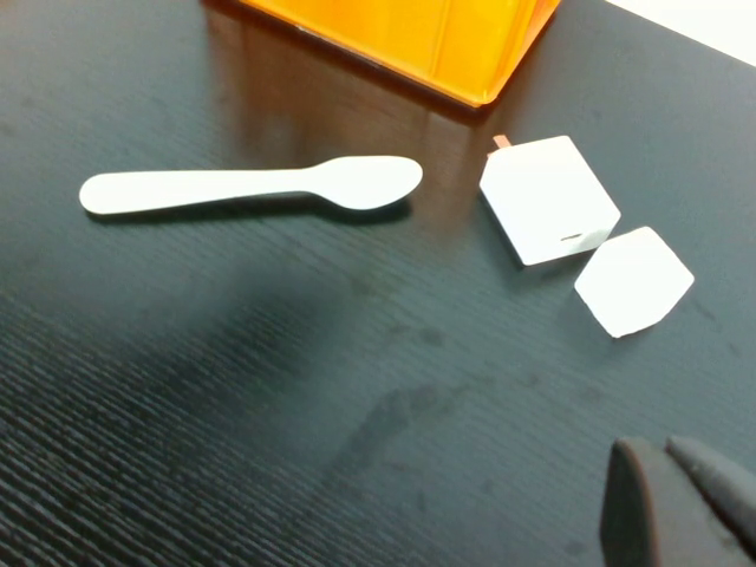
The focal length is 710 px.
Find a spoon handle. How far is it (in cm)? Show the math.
Pixel: (109, 194)
Endpoints: (79, 196), (306, 180)
Apparent size = sqrt((306 - 79)^2 + (196 - 180)^2) = 228 px
Real size: about 10.5 cm
Depth = focal length * real size / apparent size = 710 * 10.5 / 228 = 32.7 cm
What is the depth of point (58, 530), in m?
0.255
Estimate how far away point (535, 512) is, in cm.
28.1
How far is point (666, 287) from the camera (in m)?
0.312
